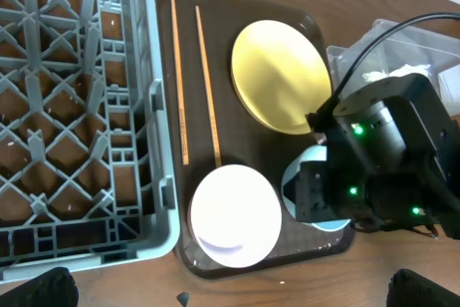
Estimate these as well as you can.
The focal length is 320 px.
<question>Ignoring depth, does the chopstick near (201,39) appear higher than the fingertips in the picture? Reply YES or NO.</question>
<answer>YES</answer>
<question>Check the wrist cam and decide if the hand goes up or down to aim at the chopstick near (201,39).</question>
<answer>Up</answer>
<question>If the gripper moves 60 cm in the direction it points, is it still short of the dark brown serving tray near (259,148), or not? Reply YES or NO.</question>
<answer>NO</answer>
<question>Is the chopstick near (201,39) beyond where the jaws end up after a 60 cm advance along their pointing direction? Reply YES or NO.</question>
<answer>NO</answer>
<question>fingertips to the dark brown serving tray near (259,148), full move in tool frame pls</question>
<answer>Right 4.6 cm, down 10.2 cm, forward 36.7 cm</answer>
